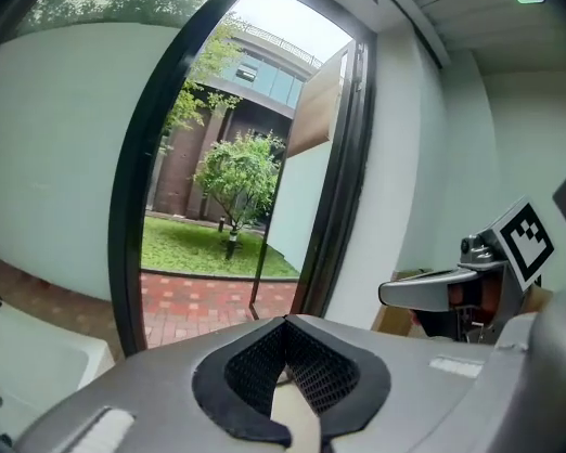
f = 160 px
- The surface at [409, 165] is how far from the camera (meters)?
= 0.562
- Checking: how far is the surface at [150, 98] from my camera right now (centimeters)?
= 32.5
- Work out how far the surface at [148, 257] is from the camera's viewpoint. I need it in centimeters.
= 204.5
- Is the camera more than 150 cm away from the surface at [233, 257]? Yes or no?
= yes
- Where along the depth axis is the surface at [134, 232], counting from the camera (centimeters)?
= 39.5
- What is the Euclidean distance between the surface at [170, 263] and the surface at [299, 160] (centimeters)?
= 227.4
